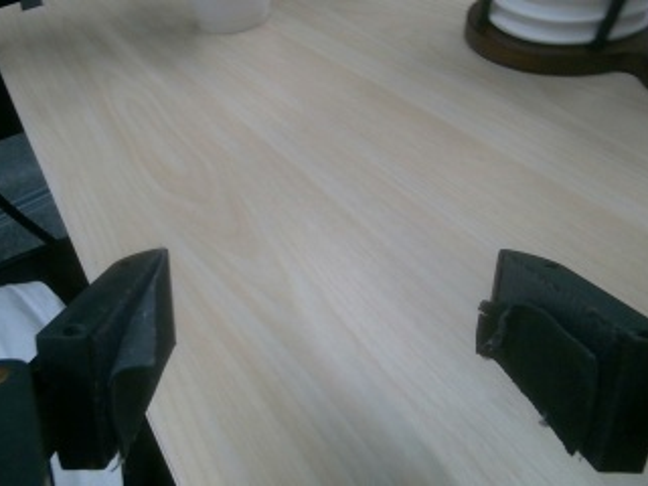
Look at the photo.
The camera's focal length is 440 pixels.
Report the depth value at the spot at pixel (49, 94). Measure in centimetres.
=> 29.3 cm.
depth of the spot at pixel (312, 39)
Measure in centimetres.
=> 31.4 cm.
depth from camera for the spot at pixel (624, 343)
Measure in centimetres.
=> 6.7 cm.
The spot at pixel (499, 395) or the spot at pixel (302, 177): which one is farther away from the camera?
=> The spot at pixel (302, 177).
Am I right that the spot at pixel (88, 353) is closer to the camera than the spot at pixel (557, 169), or not? Reply YES or NO.
=> YES.
Estimate the real-world distance between the spot at pixel (49, 94) and the spot at pixel (557, 169). Measure in centimetres.
=> 31.8 cm.
Length of the straight line joining the spot at pixel (88, 353) and the spot at pixel (312, 39) (centimetres)?
=> 30.2 cm.
